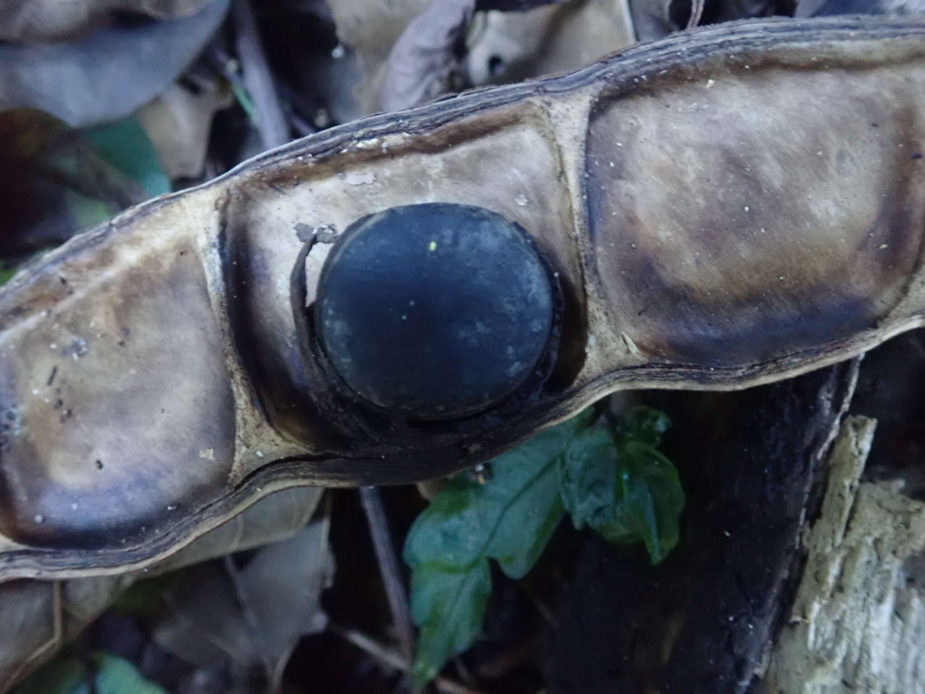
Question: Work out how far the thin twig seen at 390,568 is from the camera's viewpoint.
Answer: approximately 0.156 meters

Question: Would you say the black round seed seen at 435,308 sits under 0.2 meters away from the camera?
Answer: yes

